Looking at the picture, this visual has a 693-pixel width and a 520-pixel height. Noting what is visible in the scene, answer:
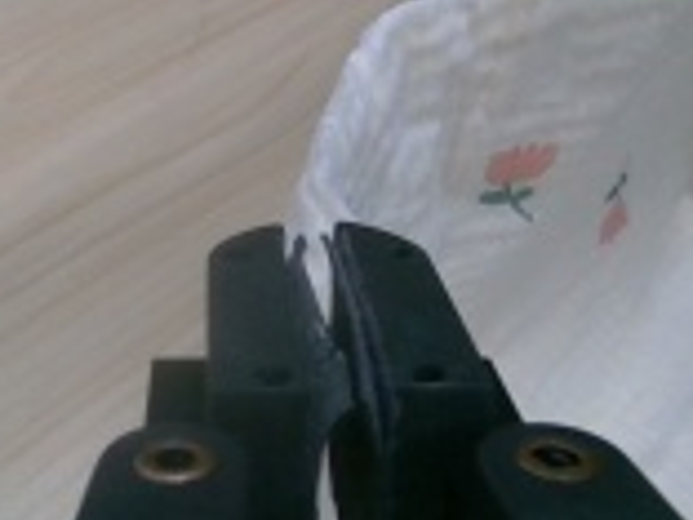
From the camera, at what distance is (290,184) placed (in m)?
0.32

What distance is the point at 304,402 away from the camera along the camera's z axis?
8.0cm

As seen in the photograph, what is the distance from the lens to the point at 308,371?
8.3 centimetres

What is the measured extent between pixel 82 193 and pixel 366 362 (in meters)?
0.22

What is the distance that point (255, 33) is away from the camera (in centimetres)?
37.0

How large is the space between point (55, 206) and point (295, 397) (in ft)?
0.72

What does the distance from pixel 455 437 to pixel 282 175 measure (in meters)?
0.25

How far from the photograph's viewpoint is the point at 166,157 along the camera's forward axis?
31.0cm

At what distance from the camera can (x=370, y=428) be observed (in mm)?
82

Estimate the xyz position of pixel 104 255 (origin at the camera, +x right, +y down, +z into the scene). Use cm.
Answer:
(-7.1, -0.1, 27.6)

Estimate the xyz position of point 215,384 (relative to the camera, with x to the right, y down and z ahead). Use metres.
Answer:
(-0.011, 0.010, 0.080)

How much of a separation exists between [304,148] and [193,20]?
2.97 inches

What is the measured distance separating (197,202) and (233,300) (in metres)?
0.21

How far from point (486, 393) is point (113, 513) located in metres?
0.03

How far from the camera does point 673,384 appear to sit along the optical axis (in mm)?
312

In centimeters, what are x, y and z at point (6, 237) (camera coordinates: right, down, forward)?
(-9.9, -0.6, 26.9)

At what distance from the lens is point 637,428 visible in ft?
0.96

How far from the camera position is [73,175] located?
29.2cm
